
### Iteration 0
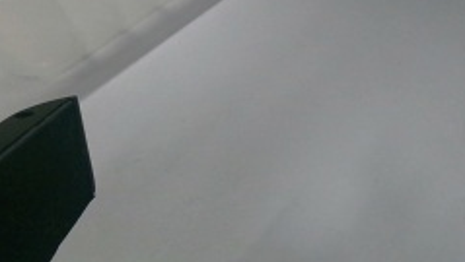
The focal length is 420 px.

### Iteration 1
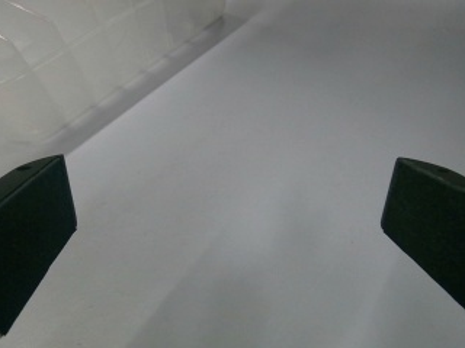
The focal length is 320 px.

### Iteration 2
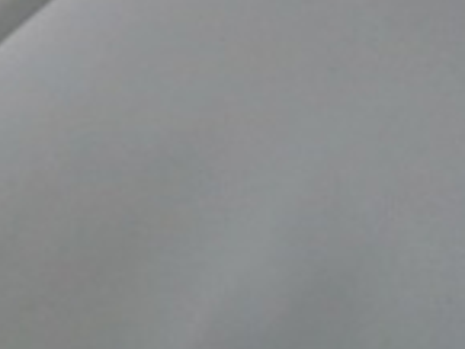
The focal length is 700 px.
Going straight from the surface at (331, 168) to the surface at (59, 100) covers 0.087 m.
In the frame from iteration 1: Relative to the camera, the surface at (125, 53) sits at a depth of 0.215 m.
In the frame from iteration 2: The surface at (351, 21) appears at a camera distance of 0.234 m.
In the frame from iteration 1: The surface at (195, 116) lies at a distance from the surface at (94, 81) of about 0.073 m.
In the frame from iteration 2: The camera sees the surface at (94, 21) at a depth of 0.240 m.
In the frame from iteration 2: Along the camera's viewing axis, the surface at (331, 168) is 0.198 m out.
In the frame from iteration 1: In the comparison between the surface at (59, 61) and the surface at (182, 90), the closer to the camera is the surface at (59, 61).
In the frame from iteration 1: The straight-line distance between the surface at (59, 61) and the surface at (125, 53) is 0.051 m.
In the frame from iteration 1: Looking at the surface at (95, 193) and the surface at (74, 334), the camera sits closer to the surface at (74, 334).
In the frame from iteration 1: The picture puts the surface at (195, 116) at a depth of 0.211 m.
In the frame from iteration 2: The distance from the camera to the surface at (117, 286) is 0.178 m.
